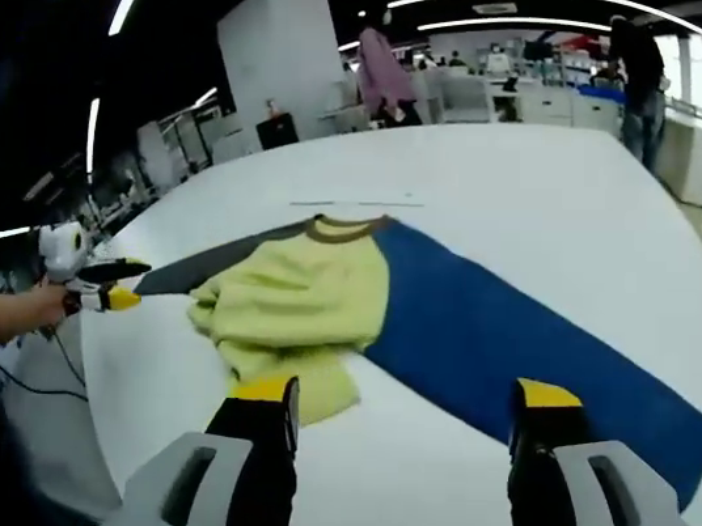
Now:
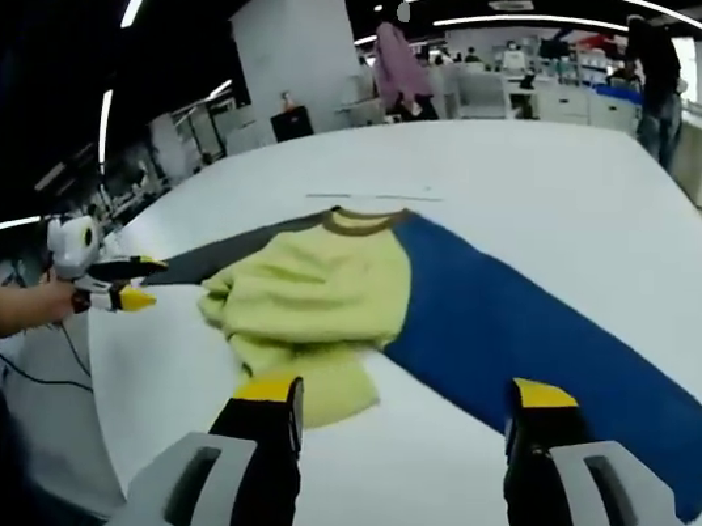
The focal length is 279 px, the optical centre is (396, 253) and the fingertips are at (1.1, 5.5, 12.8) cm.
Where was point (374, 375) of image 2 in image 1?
[355, 376]
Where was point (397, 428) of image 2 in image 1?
[379, 427]
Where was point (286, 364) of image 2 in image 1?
[272, 368]
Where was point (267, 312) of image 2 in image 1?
[253, 318]
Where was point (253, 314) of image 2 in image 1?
[240, 321]
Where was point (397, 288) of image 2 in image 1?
[376, 292]
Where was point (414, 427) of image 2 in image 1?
[395, 425]
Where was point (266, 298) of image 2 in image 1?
[252, 305]
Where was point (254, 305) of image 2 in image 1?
[241, 312]
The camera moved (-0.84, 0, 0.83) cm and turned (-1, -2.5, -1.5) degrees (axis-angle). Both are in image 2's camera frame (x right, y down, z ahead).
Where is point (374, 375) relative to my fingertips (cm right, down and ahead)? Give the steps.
Same point in image 1: (355, 376)
Lens distortion: small
Without the rotation = (355, 376) rotated by (1, 2.5, 1.5) degrees = (365, 369)
Shift in x = 365 - 374 = -9 px, too small to triangulate
Estimated depth ≈ 19.9 cm
Right of the camera ≈ -1.7 cm
Down from the camera ≈ 9.4 cm
From the fingertips = (right, down, depth) - fingertips = (-1.7, 9.4, 19.9) - (1.1, 5.5, 12.8) = (-2.8, 3.9, 7.1) cm
Between the fingers? no
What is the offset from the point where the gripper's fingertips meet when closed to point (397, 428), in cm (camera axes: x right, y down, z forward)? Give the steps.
Same point in image 1: (379, 427)
Lens distortion: too large to triangulate
Estimated depth ≈ 16.2 cm
Right of the camera ≈ 0.1 cm
Down from the camera ≈ 11.9 cm
From the fingertips = (right, down, depth) - fingertips = (0.1, 11.9, 16.2) - (1.1, 5.5, 12.8) = (-1.0, 6.4, 3.4) cm
Between the fingers? no
